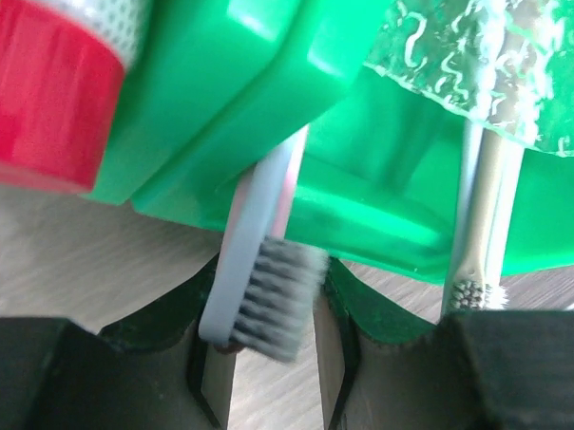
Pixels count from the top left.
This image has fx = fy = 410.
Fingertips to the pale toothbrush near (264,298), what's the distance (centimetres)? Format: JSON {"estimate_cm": 6.5}
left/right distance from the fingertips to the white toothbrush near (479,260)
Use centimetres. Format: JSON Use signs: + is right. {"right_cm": 5.1}
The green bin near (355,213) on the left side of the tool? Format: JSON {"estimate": false}
